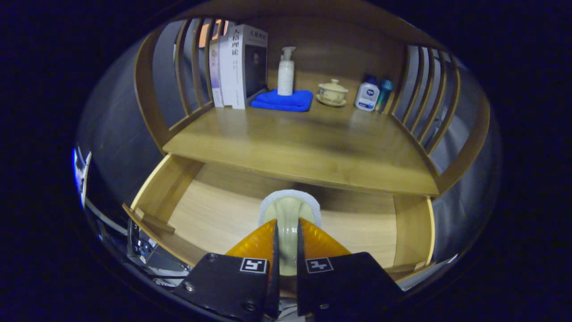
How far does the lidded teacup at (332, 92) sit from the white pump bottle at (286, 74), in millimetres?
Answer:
140
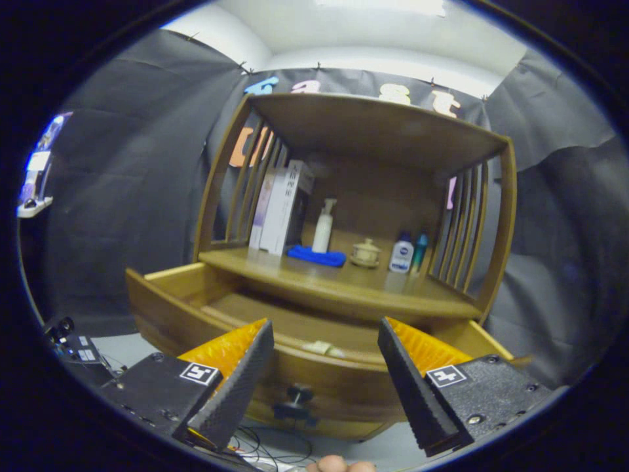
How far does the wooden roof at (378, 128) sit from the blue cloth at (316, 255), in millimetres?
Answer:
386
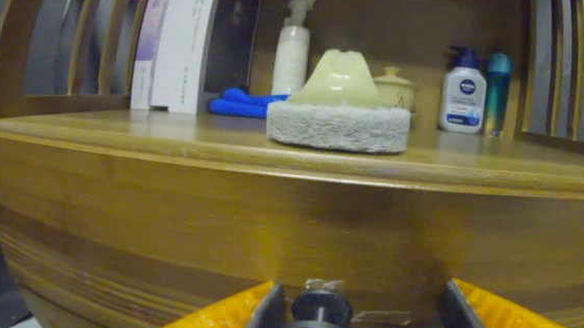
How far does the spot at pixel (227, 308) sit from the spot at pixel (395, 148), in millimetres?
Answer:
111
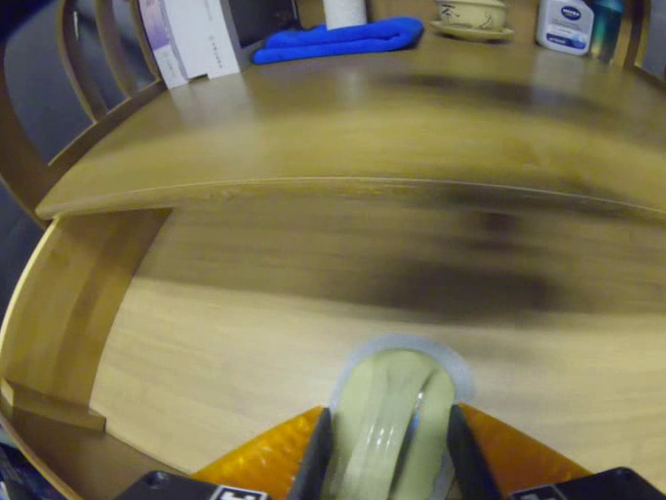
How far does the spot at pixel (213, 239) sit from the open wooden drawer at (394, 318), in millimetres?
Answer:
177
